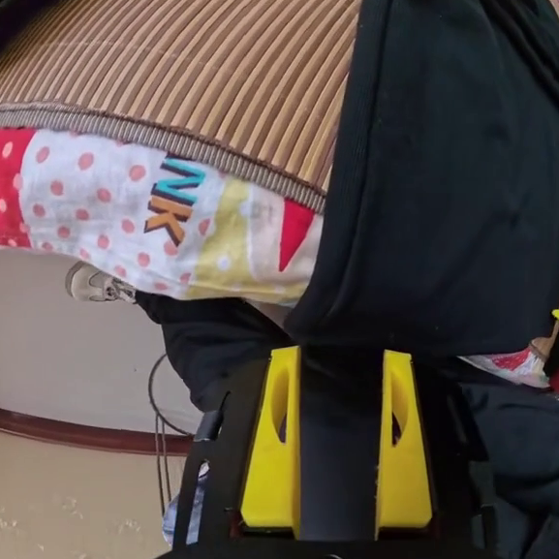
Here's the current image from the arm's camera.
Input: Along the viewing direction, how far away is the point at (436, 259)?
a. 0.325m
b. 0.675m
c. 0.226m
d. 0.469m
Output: c.
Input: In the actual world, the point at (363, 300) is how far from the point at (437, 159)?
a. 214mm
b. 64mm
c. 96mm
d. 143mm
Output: d.
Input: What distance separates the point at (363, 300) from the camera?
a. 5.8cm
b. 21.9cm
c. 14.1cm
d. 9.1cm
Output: b.
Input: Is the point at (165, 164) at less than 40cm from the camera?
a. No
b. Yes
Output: b.
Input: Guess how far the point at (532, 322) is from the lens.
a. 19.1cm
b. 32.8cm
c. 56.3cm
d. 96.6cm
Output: b.
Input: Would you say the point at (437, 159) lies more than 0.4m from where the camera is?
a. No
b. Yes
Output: a.
